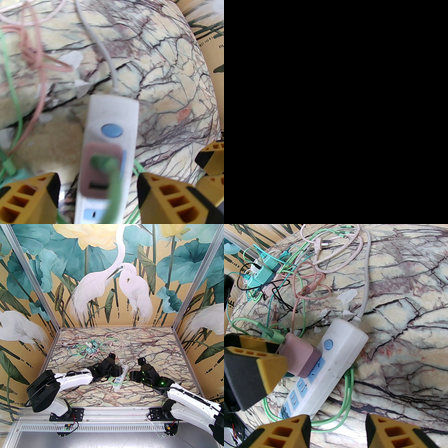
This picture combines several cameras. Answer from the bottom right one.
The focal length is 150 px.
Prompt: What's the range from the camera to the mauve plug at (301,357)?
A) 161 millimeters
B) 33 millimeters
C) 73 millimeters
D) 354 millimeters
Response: A

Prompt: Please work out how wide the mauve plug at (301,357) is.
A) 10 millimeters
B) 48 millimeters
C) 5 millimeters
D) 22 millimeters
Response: B

